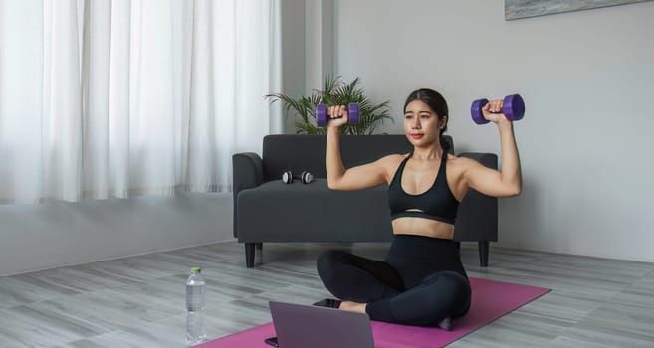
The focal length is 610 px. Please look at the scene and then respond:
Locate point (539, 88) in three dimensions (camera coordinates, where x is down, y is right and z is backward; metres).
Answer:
(-0.55, 1.38, -3.95)

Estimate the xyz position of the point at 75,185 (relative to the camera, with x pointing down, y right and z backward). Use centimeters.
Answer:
(6, -135, -325)

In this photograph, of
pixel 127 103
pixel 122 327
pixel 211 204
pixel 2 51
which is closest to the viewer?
pixel 122 327

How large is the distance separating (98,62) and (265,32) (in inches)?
57.0

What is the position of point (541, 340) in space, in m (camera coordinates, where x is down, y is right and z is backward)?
(0.56, 0.72, -2.03)

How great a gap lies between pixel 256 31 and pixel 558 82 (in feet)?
6.98

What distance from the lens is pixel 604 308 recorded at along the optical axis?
2463mm

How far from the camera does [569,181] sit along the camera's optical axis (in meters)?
3.83

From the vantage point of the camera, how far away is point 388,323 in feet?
7.04

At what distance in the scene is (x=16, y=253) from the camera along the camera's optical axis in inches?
124

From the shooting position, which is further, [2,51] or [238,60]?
[238,60]

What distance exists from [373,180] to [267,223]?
1.04 m

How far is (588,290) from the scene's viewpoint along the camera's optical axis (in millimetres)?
2795

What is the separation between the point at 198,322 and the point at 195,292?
0.81 ft

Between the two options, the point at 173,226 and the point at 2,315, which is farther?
the point at 173,226

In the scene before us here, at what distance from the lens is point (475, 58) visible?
13.9ft

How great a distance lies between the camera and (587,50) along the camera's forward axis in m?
3.75

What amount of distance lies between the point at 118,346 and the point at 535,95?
3053mm

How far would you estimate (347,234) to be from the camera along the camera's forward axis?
3.27 m

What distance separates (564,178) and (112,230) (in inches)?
111

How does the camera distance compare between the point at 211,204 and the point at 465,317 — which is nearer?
the point at 465,317

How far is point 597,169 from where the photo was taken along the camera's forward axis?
3723 mm

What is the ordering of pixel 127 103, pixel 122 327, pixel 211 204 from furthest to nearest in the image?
pixel 211 204 > pixel 127 103 > pixel 122 327
